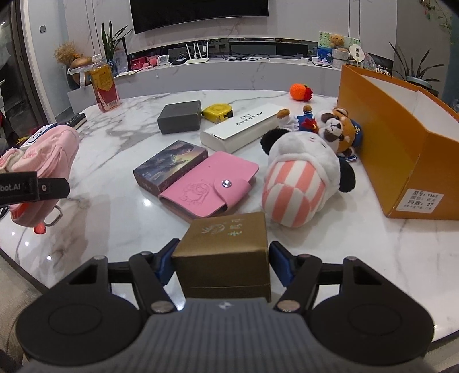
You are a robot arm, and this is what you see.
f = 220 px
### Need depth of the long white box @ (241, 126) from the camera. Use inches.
Approximately 12.2 in.

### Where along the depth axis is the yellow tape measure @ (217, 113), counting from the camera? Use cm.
37.5 cm from the camera.

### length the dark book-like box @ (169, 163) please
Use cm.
Around 9.1 cm long.

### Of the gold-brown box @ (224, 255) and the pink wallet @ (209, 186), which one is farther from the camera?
The pink wallet is more distant.

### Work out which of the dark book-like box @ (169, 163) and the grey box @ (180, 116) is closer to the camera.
The dark book-like box.

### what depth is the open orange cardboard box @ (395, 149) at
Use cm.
18.0 cm.

